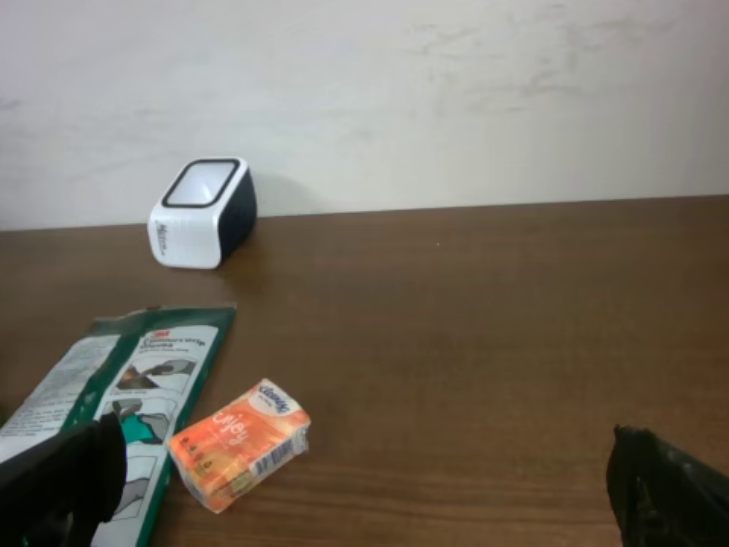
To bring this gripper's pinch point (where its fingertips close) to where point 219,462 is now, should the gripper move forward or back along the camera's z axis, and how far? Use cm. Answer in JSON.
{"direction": "forward", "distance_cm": 18.0}

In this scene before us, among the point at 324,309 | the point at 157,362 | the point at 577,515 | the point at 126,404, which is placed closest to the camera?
the point at 577,515

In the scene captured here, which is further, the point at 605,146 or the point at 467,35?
the point at 605,146

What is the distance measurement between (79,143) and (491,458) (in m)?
0.623

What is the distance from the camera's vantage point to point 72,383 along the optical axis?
1.182 feet

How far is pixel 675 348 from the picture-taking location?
1.178 ft

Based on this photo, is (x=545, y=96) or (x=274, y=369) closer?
(x=274, y=369)

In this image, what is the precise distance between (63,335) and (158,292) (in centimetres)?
9.5

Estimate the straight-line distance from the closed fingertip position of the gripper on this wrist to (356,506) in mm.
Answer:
201

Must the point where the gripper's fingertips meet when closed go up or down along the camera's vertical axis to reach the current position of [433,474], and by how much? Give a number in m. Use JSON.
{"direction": "down", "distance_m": 0.082}

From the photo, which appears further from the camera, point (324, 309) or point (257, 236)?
point (257, 236)

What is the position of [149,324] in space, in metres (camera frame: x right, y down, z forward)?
(-0.190, 0.045, 0.430)

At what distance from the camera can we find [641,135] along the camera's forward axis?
0.555 meters

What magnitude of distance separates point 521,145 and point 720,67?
20.7cm

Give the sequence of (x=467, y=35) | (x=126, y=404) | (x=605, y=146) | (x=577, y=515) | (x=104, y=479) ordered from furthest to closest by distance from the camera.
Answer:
(x=605, y=146), (x=467, y=35), (x=126, y=404), (x=577, y=515), (x=104, y=479)

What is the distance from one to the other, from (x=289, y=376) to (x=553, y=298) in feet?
0.767

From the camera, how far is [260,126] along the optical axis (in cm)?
59.3

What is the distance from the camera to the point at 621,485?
0.091 m

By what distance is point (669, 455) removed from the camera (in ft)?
0.260

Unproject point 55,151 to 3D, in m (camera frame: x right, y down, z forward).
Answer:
(-0.409, -0.162, 0.637)

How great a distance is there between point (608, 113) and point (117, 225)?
64.1 centimetres

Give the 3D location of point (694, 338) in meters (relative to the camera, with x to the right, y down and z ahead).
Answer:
(0.244, 0.048, 0.367)

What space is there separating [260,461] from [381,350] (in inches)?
5.51

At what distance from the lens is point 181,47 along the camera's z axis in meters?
0.556

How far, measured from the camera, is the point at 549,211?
57.9cm

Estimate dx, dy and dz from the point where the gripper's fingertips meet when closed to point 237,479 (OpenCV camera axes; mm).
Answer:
(-69, 80, 178)

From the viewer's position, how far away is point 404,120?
57.3cm
